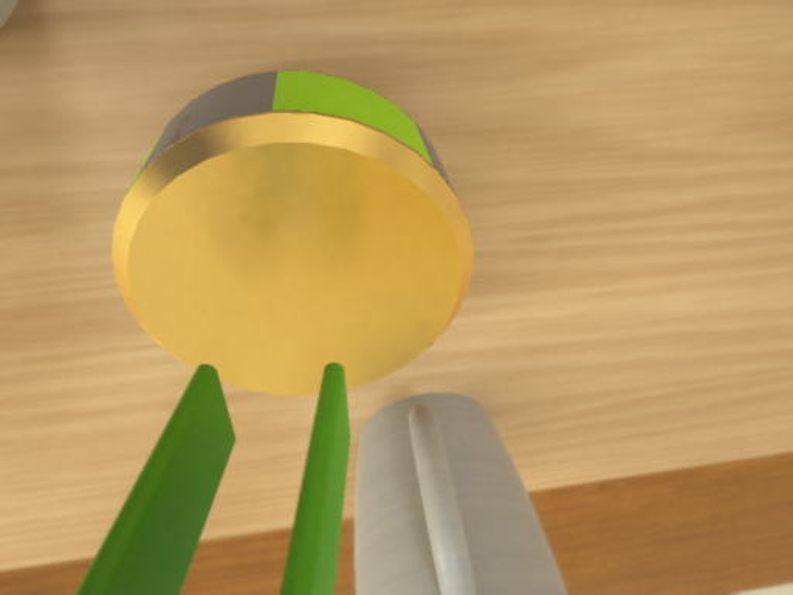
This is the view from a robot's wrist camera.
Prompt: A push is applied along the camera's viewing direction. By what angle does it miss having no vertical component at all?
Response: 48 deg

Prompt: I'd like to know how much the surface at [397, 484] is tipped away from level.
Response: 85 deg

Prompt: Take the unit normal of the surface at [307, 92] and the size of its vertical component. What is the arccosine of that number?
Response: 90 deg

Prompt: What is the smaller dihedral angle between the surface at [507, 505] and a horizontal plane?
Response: 86 deg

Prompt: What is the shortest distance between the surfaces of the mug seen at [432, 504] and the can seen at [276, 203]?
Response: 2.4 cm

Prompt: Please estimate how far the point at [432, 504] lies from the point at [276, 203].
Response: 9.2 cm

